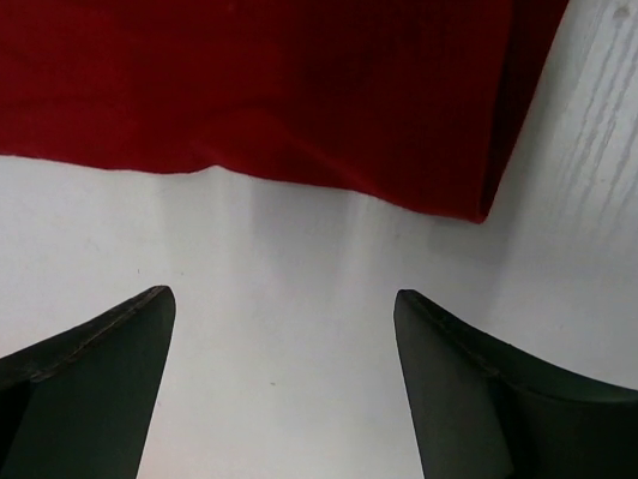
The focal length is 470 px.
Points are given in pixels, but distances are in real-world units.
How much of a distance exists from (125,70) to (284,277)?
0.322 feet

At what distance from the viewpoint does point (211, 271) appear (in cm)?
20.7

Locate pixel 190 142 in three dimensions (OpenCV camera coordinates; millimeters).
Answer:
(-46, -35, 167)

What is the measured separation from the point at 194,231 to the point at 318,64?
0.305ft

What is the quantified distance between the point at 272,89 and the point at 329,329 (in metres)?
0.104

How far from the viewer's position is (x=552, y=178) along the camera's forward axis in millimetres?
141

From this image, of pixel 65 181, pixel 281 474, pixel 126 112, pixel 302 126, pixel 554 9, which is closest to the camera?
pixel 554 9

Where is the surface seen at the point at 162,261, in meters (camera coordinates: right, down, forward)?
(-0.073, 0.010, 0.215)

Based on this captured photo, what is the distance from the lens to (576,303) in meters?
0.159

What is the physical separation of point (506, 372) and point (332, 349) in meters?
0.132

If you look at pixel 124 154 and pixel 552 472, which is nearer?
pixel 552 472

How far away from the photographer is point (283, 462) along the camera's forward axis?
267 millimetres

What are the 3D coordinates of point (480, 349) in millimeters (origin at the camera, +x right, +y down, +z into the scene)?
(32, 22, 94)

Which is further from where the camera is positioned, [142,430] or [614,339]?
[614,339]

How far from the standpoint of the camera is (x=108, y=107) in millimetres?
171

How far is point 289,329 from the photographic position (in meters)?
0.209

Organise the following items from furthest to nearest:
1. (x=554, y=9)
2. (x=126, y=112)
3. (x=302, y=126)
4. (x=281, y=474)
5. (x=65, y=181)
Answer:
1. (x=281, y=474)
2. (x=65, y=181)
3. (x=126, y=112)
4. (x=302, y=126)
5. (x=554, y=9)

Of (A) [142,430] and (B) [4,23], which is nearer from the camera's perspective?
(A) [142,430]

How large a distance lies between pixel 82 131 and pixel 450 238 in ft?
0.479

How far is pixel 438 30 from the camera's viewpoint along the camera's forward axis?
0.124 metres

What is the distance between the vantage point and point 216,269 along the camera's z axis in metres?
0.205

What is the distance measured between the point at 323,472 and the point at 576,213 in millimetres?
194

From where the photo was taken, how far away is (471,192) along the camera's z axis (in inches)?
5.31
